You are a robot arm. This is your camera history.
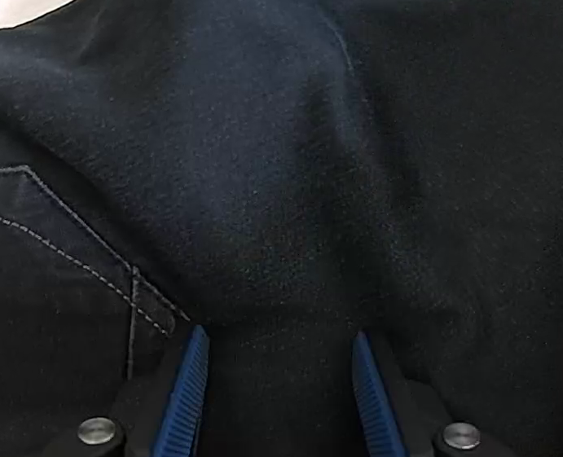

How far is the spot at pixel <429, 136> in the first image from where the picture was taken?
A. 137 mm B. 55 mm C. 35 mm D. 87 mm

A

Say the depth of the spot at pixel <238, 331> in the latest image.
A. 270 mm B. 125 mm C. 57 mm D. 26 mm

B

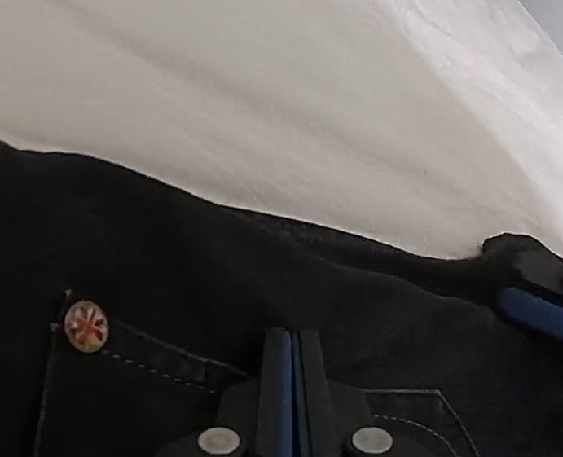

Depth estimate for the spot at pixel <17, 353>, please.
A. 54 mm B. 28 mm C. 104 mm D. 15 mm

C

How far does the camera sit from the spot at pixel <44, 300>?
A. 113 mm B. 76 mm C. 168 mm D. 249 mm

A

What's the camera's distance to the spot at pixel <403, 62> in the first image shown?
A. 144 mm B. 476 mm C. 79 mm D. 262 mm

A

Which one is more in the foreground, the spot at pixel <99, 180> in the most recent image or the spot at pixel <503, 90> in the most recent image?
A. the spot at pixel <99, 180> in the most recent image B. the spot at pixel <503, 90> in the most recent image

A

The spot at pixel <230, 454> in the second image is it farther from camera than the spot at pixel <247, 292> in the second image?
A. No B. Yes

A

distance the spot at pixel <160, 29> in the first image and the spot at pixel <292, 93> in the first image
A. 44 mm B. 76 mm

A

